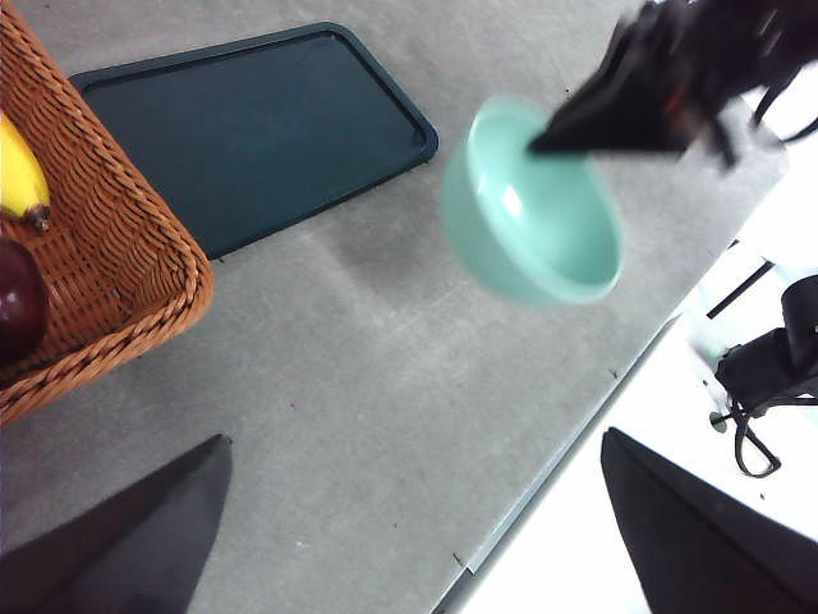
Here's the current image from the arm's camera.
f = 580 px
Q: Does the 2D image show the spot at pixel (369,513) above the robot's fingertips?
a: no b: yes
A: a
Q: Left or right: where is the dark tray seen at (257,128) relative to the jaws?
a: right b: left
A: b
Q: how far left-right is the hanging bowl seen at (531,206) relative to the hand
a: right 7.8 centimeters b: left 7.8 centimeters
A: a
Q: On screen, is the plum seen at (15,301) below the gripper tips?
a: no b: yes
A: a
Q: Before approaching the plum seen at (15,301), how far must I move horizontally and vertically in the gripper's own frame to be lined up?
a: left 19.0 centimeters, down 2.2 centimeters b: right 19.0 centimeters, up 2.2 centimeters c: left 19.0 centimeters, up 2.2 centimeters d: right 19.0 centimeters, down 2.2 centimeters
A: a
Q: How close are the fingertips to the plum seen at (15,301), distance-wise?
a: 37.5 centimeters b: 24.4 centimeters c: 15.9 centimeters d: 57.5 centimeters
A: b
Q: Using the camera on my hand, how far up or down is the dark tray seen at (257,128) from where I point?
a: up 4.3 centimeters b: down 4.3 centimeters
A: a
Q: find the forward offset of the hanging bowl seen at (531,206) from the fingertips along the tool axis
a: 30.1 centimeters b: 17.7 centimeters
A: a
